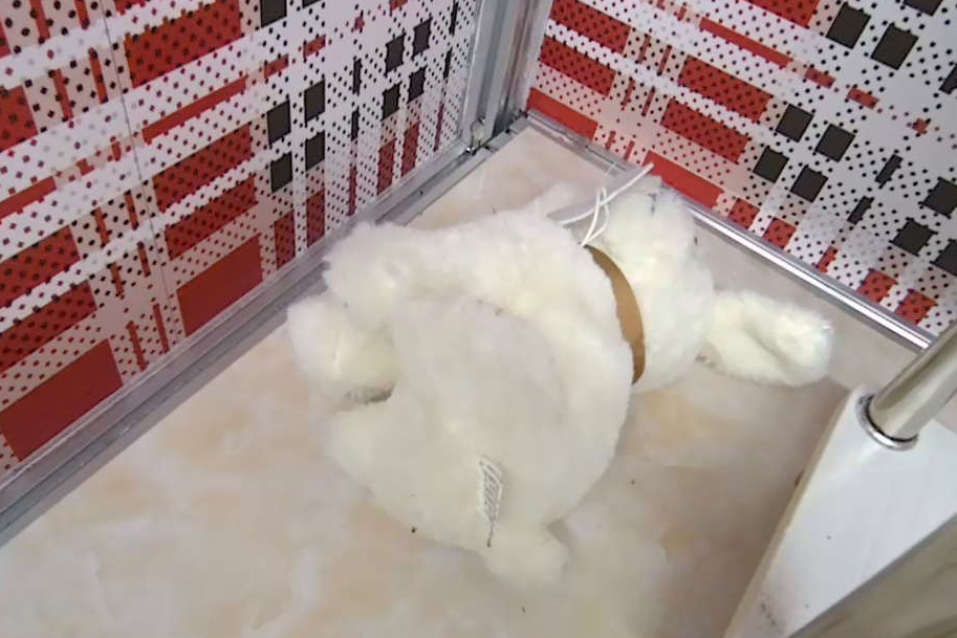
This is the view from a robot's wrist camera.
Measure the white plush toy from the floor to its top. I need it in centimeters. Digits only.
11.7

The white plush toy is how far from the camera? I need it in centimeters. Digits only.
27.4

